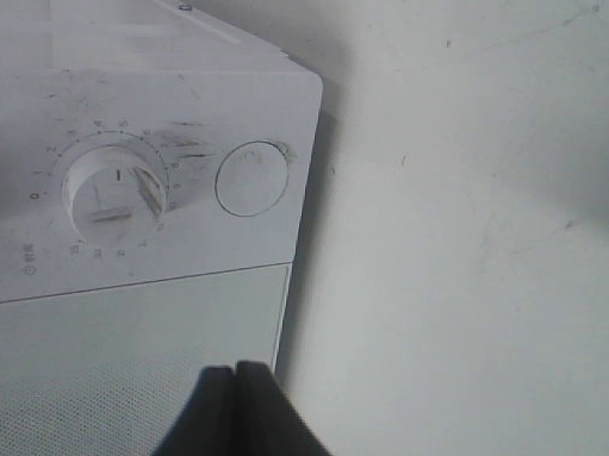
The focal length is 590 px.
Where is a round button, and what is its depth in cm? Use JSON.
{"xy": [250, 177], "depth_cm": 25.8}
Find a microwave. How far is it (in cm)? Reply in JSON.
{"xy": [89, 324], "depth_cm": 26.3}
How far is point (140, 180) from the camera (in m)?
0.219
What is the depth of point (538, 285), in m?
0.187
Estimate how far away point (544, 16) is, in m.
0.175
